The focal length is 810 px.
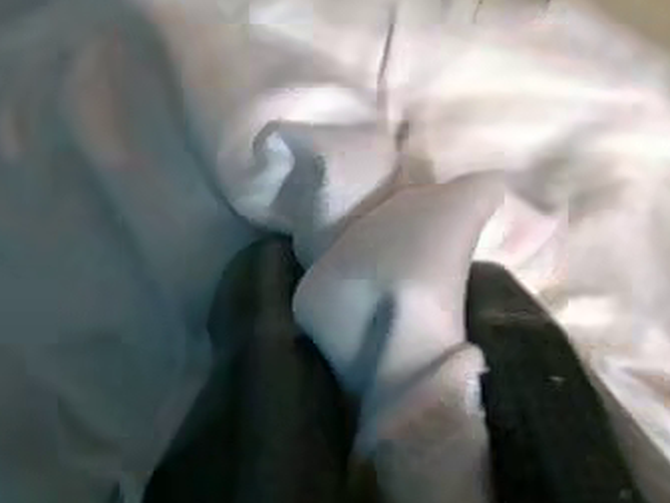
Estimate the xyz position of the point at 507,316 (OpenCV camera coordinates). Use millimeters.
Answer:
(15, 6, 71)

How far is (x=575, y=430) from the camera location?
6.1cm

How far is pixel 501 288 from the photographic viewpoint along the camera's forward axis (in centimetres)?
7.5

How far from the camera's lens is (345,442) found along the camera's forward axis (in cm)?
6.3

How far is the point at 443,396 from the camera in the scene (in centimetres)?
6.4

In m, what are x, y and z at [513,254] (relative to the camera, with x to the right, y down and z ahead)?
(0.021, 0.000, 0.097)

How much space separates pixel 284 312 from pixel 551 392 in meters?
0.023

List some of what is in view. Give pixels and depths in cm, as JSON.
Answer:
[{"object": "white cloth", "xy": [401, 268], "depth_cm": 6.9}]

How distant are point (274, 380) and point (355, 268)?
0.042ft

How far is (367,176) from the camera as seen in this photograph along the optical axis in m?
0.084

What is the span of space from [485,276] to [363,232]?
0.042ft

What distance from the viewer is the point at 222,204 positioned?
0.310 feet

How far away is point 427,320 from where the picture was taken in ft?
0.218

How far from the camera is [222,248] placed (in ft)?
0.308
